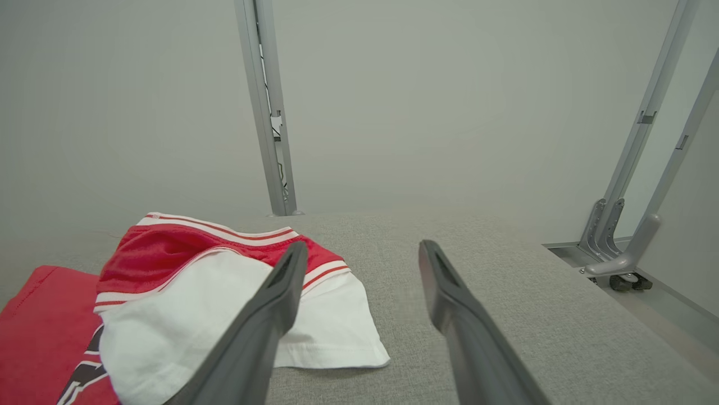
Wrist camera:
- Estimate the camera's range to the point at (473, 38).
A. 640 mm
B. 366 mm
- A.
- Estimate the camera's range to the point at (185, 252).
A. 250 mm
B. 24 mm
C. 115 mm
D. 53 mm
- A.
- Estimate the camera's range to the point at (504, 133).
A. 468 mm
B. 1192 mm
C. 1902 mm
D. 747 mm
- D.
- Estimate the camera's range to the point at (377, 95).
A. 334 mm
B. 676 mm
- B.
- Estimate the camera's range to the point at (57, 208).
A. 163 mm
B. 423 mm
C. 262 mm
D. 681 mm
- D.
